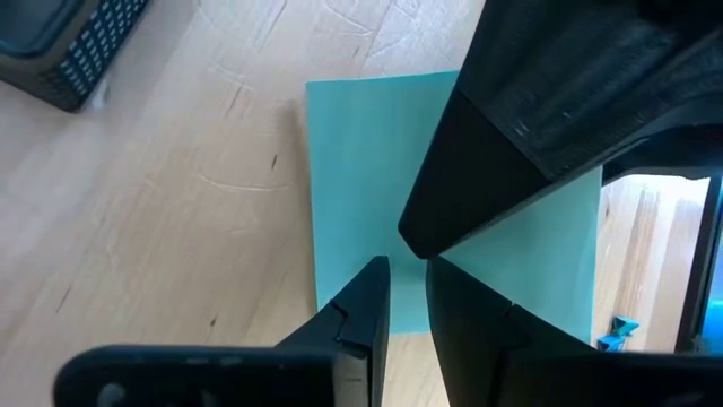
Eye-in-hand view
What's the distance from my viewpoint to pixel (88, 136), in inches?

Pixel (88, 136) sits about 3.2in away.

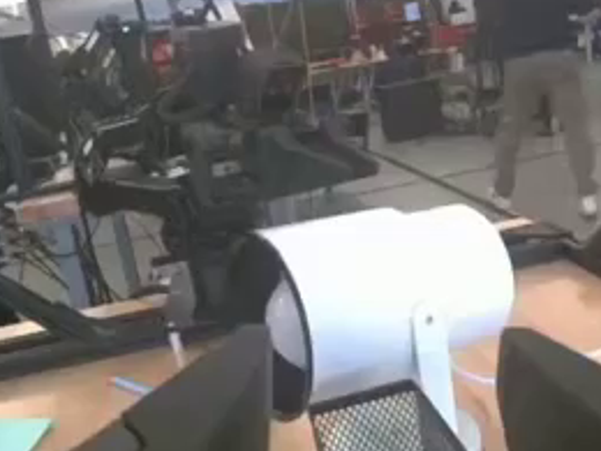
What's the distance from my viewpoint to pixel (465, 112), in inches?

Pixel (465, 112) sits about 181.0in away.

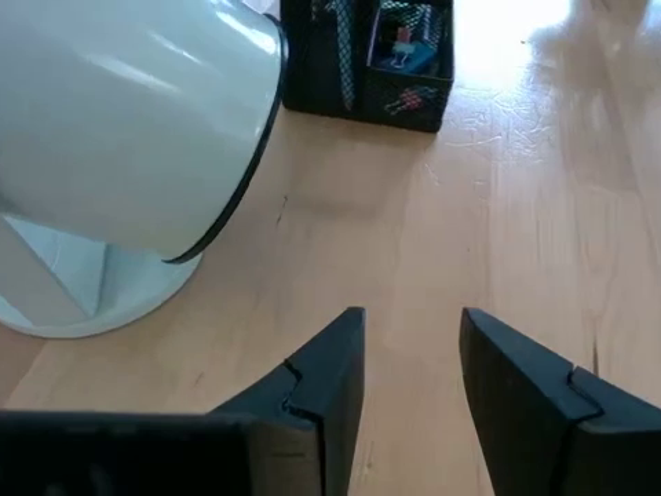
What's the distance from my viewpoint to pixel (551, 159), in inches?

Pixel (551, 159) sits about 11.0in away.

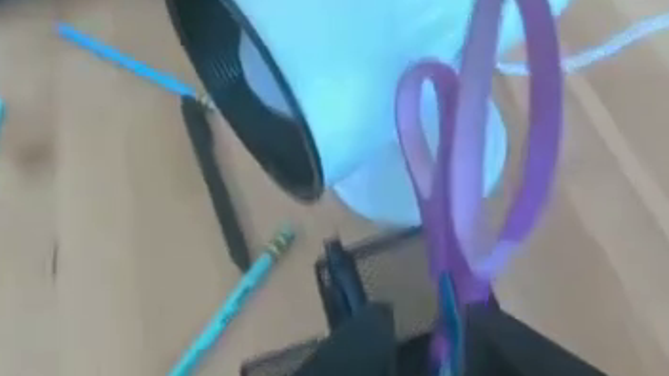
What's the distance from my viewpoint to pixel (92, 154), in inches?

Pixel (92, 154) sits about 16.4in away.

